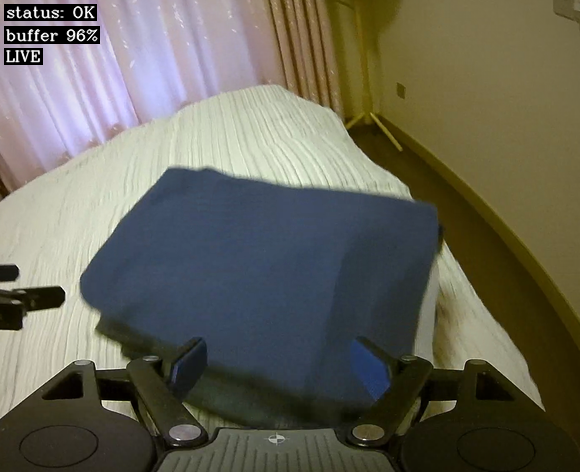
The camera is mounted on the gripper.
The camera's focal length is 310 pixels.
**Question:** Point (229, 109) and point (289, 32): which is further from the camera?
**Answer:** point (289, 32)

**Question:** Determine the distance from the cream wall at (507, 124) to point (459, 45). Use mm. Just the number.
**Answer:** 375

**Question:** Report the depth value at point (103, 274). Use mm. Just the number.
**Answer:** 271

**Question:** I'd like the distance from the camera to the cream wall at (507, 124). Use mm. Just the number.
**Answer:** 900

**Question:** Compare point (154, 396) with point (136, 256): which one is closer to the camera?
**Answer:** point (154, 396)

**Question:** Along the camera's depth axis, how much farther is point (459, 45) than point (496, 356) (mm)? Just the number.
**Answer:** 617

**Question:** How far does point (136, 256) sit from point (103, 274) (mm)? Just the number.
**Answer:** 41

